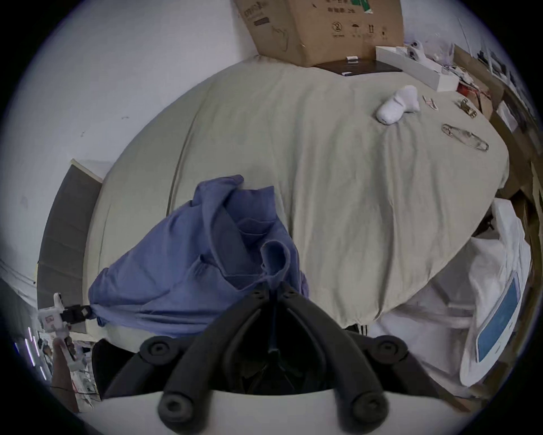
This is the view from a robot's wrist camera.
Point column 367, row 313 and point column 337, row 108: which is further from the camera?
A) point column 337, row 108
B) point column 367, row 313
A
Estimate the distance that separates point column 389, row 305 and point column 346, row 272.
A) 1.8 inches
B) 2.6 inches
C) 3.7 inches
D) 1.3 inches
B
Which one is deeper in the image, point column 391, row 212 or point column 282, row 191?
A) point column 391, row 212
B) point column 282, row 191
B
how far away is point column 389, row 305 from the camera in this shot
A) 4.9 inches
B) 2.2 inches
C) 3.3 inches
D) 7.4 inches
A
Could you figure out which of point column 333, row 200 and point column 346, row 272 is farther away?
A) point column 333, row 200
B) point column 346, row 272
A
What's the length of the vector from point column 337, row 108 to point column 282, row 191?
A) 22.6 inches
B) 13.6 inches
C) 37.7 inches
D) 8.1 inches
D
